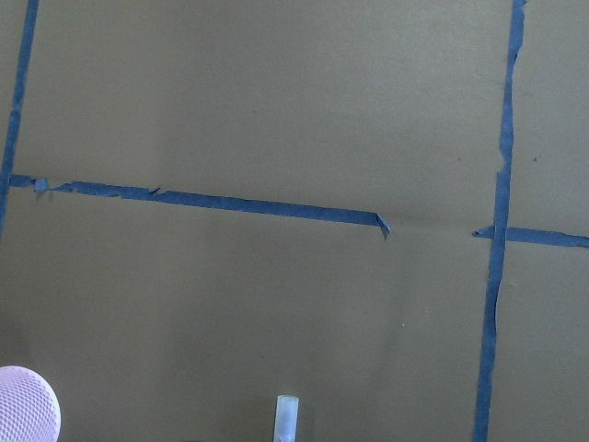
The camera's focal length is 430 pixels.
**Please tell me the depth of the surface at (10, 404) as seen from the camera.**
305 mm.

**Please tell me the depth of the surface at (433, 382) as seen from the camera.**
312 mm.

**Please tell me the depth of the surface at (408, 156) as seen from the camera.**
327 mm.

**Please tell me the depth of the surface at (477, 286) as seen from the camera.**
315 mm.

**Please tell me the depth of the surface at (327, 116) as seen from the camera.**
335 mm.

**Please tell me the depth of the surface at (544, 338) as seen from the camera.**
309 mm.

